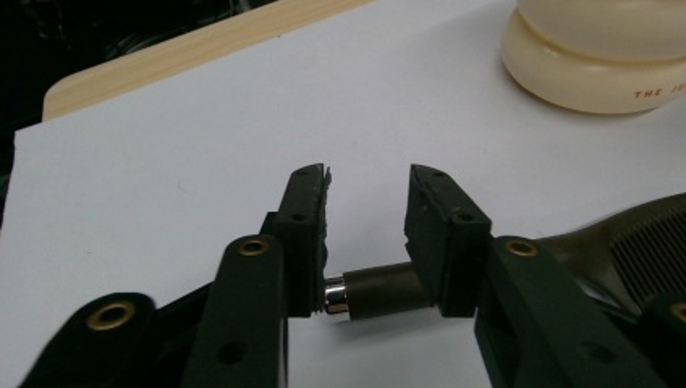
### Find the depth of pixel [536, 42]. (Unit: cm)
18.4 cm

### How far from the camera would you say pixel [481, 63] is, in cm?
22.8 cm

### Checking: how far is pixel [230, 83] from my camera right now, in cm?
25.1 cm

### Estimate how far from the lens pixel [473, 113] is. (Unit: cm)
20.2 cm

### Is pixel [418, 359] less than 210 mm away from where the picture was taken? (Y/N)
Y

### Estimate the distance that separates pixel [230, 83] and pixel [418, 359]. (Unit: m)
0.215 m

